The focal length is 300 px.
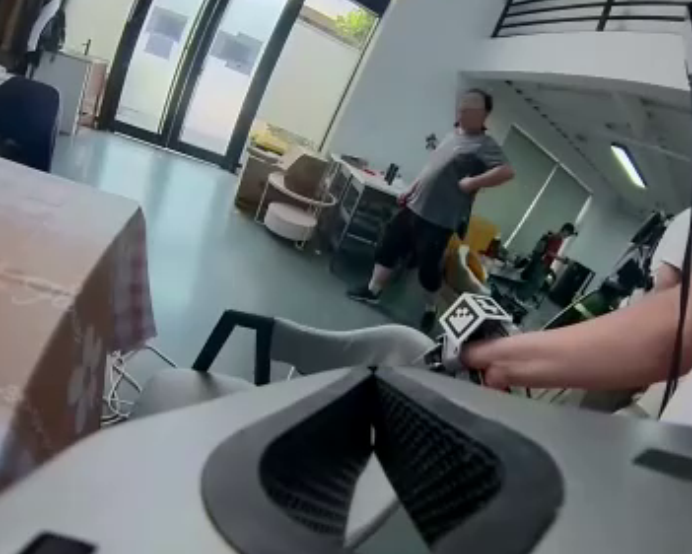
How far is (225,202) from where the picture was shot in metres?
2.65

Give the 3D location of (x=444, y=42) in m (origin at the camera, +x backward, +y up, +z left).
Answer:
(-2.773, 2.806, -1.164)

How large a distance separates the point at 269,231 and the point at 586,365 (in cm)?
249.7

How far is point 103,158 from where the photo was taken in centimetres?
222.2

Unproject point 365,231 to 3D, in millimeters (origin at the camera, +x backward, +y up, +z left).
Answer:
(-2666, 408, -176)

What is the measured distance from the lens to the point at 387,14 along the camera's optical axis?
255.0 centimetres

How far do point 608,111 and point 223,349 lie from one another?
4114 millimetres

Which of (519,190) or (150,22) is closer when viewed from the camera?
(150,22)

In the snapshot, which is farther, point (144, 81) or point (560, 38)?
point (144, 81)

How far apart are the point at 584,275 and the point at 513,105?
333.2 cm

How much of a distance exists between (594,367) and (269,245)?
7.432 ft

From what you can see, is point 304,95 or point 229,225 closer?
point 229,225

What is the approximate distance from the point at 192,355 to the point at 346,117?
2.95m

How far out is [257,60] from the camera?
2773mm

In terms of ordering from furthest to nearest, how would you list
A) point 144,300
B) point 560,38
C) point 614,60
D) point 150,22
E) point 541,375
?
point 150,22 → point 560,38 → point 614,60 → point 144,300 → point 541,375

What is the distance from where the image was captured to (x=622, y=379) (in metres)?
0.28

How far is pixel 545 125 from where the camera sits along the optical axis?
11.810 ft

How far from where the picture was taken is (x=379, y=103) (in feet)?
10.11

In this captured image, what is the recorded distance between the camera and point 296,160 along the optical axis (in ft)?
8.64

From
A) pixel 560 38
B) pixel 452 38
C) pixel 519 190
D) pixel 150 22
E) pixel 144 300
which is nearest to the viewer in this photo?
pixel 144 300

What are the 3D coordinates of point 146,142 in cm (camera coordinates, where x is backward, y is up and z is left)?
(-296.4, 148.4, 239.0)

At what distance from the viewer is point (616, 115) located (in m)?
2.18

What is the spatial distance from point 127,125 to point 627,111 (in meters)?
5.15
